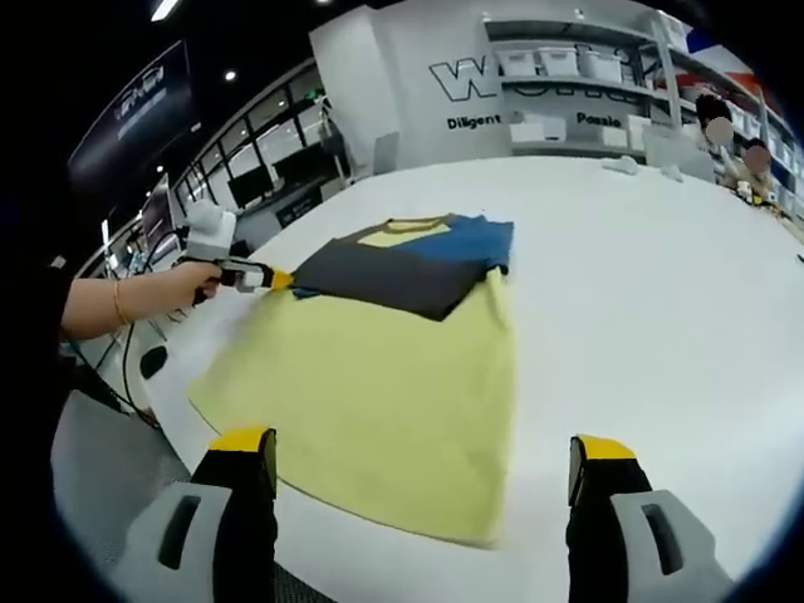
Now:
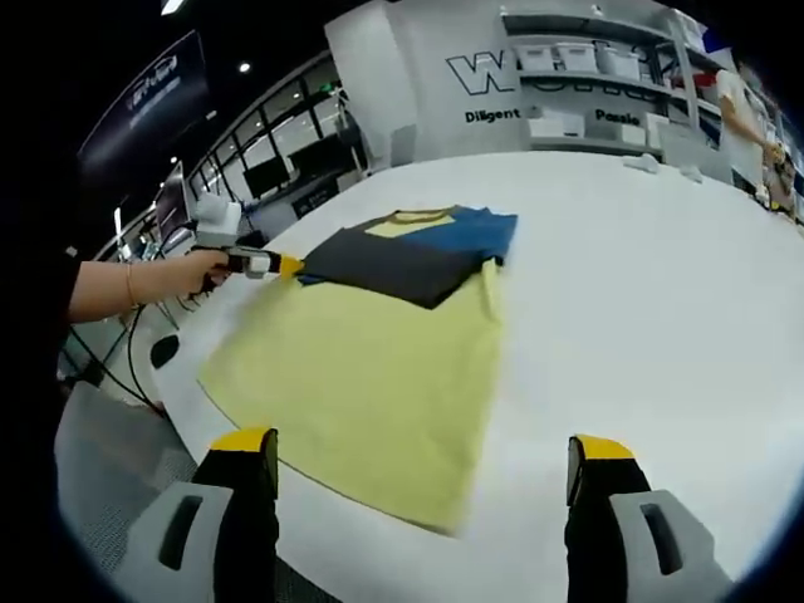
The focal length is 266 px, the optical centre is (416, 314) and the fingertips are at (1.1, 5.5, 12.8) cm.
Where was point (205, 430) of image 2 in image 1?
[200, 445]
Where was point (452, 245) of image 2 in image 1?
[453, 255]
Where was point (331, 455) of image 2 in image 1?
[335, 472]
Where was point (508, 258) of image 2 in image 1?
[511, 266]
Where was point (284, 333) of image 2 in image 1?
[280, 347]
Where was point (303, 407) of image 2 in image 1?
[303, 422]
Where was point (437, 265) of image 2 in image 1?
[441, 276]
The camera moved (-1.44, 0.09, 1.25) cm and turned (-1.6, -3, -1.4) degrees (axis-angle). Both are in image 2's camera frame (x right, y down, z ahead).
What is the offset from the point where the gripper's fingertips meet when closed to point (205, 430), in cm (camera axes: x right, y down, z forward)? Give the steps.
Same point in image 1: (200, 445)
Lens distortion: too large to triangulate
Depth ≈ 19.7 cm
Right of the camera ≈ -22.7 cm
Down from the camera ≈ 12.4 cm
Offset = (right, down, depth) - fingertips = (-22.7, 12.4, 19.7) - (1.1, 5.5, 12.8) = (-23.8, 6.9, 6.9) cm
If I closed now, would that point be between the fingertips? no
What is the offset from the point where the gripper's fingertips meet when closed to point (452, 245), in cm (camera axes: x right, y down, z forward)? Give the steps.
Same point in image 1: (453, 255)
Lens distortion: too large to triangulate
Depth ≈ 32.2 cm
Right of the camera ≈ 4.5 cm
Down from the camera ≈ -8.7 cm
Offset = (right, down, depth) - fingertips = (4.5, -8.7, 32.2) - (1.1, 5.5, 12.8) = (3.4, -14.2, 19.4) cm
If I closed now, would that point be between the fingertips? no
